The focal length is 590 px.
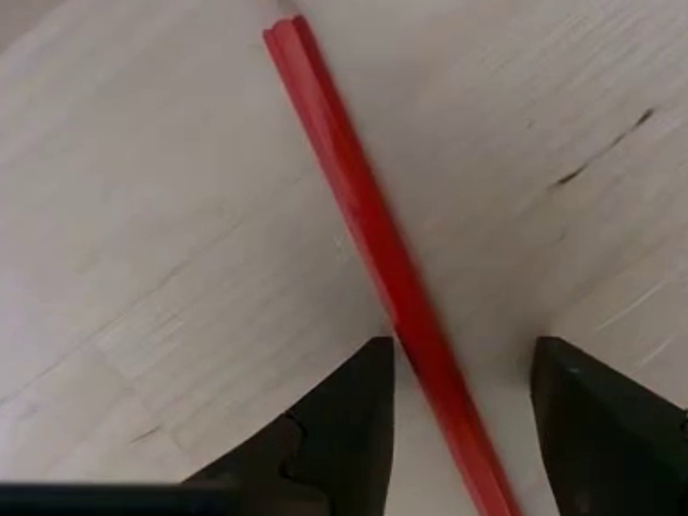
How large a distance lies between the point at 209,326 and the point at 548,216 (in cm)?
5.6

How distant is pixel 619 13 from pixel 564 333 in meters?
0.048

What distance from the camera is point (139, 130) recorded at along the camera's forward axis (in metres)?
0.091

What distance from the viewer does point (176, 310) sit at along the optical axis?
9.7 cm

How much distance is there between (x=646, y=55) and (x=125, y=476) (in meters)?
0.107

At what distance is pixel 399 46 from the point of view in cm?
8.4

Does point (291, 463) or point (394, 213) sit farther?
point (394, 213)

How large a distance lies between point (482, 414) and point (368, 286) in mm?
29

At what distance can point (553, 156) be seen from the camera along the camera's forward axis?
0.282ft

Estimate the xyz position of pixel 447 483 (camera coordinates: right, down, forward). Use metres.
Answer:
(0.018, 0.039, 0.100)

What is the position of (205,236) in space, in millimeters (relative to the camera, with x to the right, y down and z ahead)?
(-21, -3, 94)

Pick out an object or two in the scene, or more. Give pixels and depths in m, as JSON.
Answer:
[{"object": "red pencil", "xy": [352, 202], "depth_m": 0.090}]

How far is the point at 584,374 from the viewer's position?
0.080m

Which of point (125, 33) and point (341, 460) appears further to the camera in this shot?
point (125, 33)

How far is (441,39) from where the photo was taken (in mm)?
84

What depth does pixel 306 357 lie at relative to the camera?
0.097 m

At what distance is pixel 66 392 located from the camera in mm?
102
